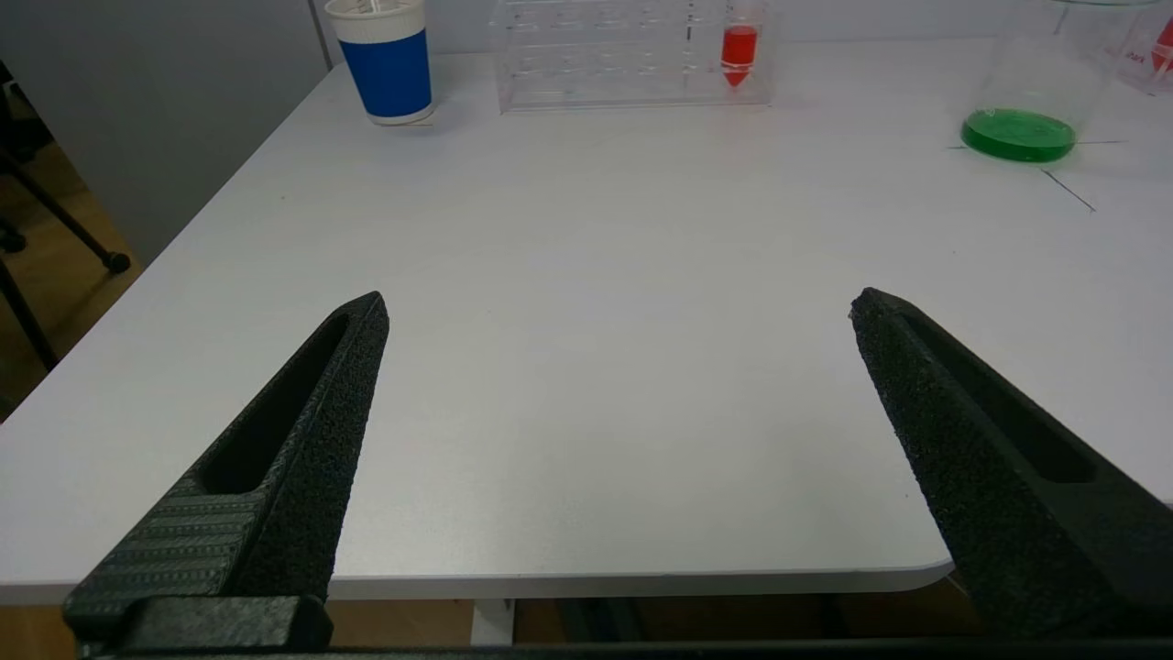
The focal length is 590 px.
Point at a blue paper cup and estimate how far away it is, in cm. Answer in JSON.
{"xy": [380, 30], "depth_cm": 45.8}
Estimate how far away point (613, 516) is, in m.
0.230
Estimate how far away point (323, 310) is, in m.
0.330
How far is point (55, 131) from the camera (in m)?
0.826
